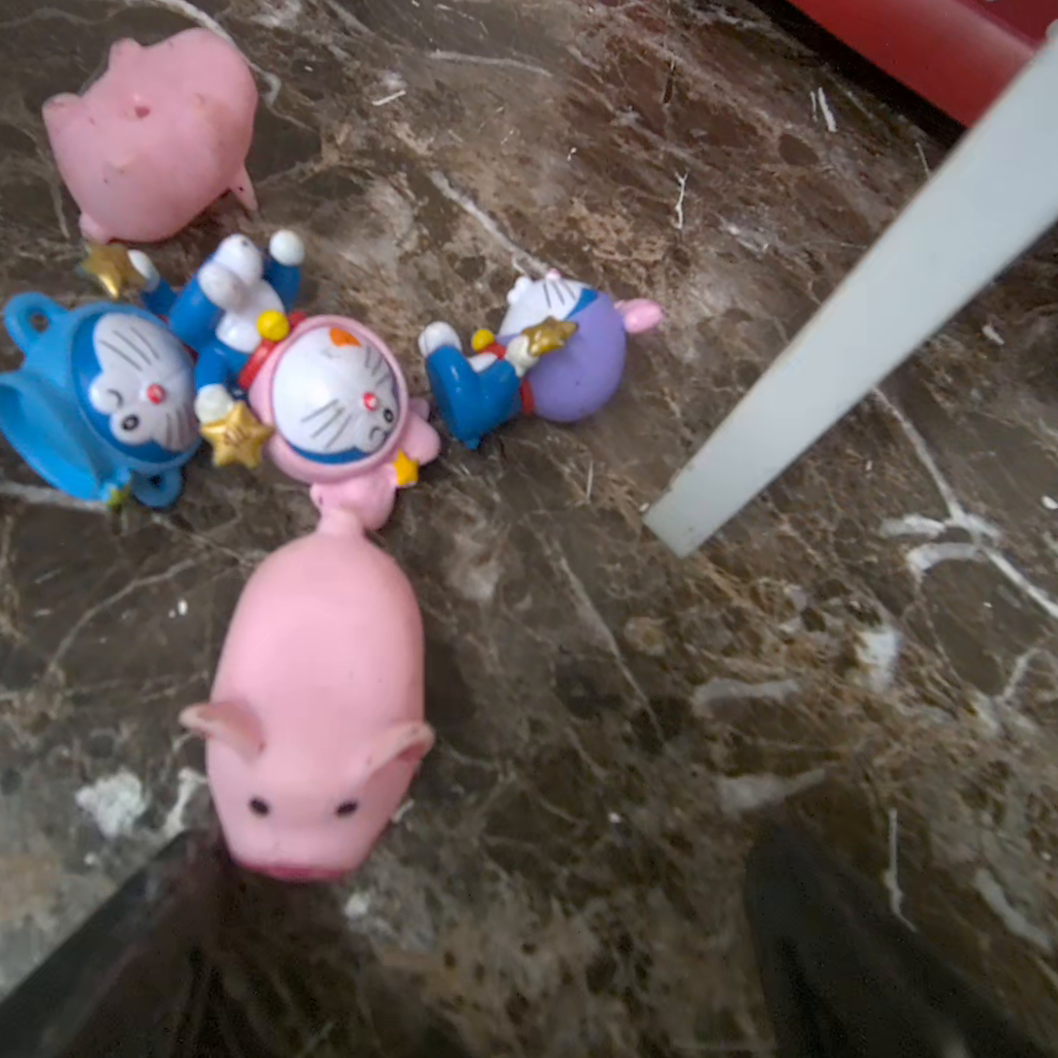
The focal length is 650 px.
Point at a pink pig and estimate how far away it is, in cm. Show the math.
Location: (148, 143)
Endpoints: (57, 166), (257, 103)
Size in pixels = sqrt((257 - 57)**2 + (166 - 103)**2) = 210 px
Real size ~ 4.3 cm
Depth = focal length * real size / size in pixels = 650 * 4.3 / 210 = 13.3 cm
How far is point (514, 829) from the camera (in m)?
0.111
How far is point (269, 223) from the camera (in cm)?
16.4
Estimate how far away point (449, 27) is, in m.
0.222
